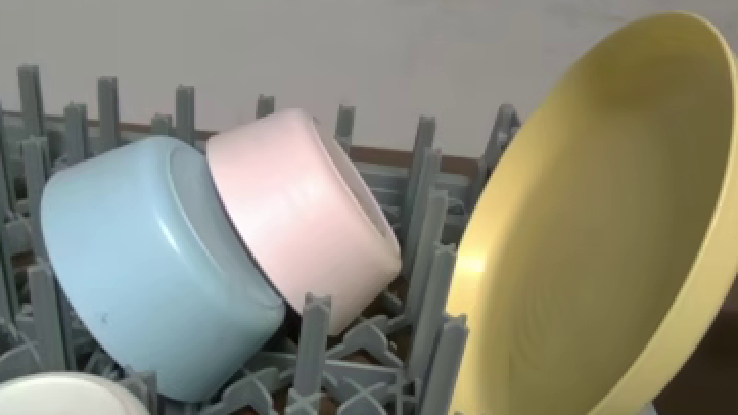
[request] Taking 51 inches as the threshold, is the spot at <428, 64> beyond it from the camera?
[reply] No.
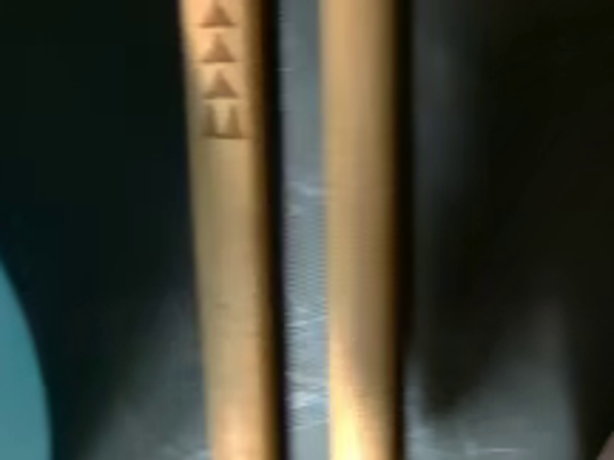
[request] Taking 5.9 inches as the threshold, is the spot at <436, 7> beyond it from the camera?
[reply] No.
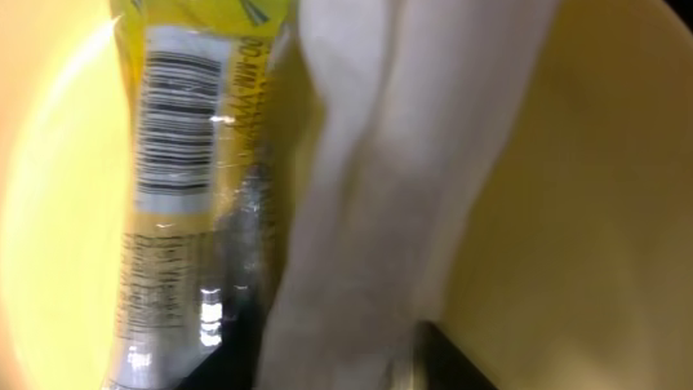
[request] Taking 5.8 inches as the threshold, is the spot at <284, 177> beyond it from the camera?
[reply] No.
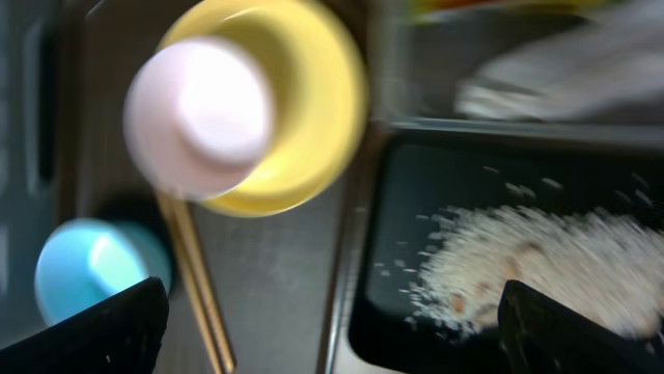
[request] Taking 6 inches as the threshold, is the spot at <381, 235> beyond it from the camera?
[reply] Yes.
